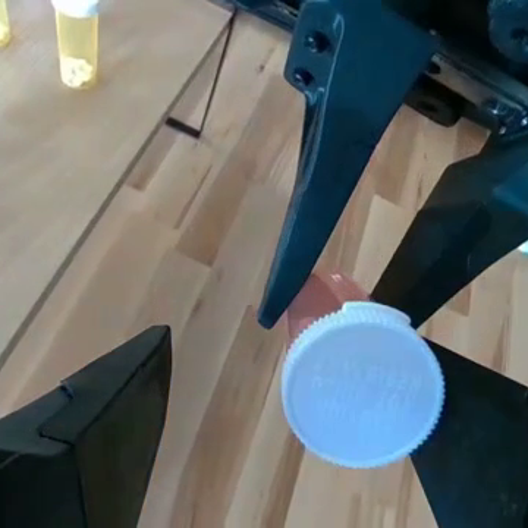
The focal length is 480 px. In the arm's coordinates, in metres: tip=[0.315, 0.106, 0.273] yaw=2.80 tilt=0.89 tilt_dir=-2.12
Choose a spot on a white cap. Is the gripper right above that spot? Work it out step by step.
White cap: pixel (363, 374)
Spot straight below the gripper: (196, 445)
Error right in the picture ≈ 0.000 m
Error up in the picture ≈ -0.016 m (measured in the arm's xy plane; from this camera angle, the point appears above the landing spot)
Picture right, in the arm's axes = (cos(yaw), sin(yaw)) = (cos(2.80), sin(2.80)) = (-0.942, 0.335)
Picture up, in the arm's axes = (-sin(yaw), cos(yaw)) = (-0.335, -0.942)
Move = error right × picture right + error up × picture up = 0.000 × (-0.942, 0.335) + (-0.016) × (-0.335, -0.942) = (0.005, 0.015) m
New position = tip + move = (0.315, 0.106) + (0.005, 0.015) = (0.320, 0.121) m
Distance to move = √(0.005² + 0.015²) = 0.016 m
Lined up (within 0.02 m)? 0.016 < 0.02, so yes
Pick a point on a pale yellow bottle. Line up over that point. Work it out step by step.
Pale yellow bottle: pixel (75, 66)
Spot straight below the gripper: (196, 445)
Error right in the picture ≈ -0.090 m
Error up in the picture ≈ 0.216 m
Picture right, in the arm's axes = (cos(yaw), sin(yaw)) = (cos(2.80), sin(2.80)) = (-0.942, 0.335)
Picture up, in the arm's axes = (-sin(yaw), cos(yaw)) = (-0.335, -0.942)
Move = error right × picture right + error up × picture up = -0.090 × (-0.942, 0.335) + 0.216 × (-0.335, -0.942) = (0.012, -0.234) m
New position = tip + move = (0.315, 0.106) + (0.012, -0.234) = (0.327, -0.128) m
Distance to move = √(0.012² + (-0.234)²) = 0.234 m
Already lined up (within 0.02 m)? 0.234 ≥ 0.02, so no
